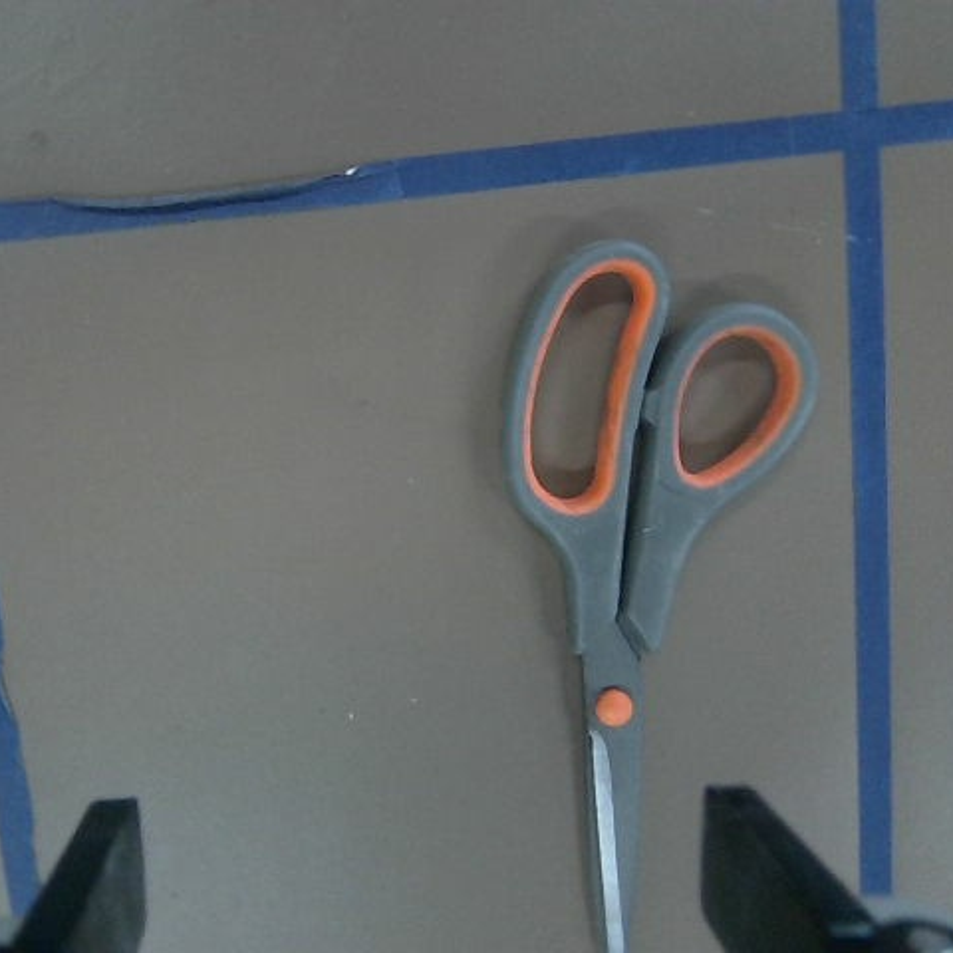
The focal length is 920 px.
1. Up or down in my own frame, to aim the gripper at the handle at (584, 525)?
up
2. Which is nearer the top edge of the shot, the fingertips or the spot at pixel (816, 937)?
the fingertips
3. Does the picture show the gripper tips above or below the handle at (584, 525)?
below
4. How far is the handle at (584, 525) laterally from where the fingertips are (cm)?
4.8 to the right
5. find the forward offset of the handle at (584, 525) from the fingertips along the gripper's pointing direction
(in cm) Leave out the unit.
7.9
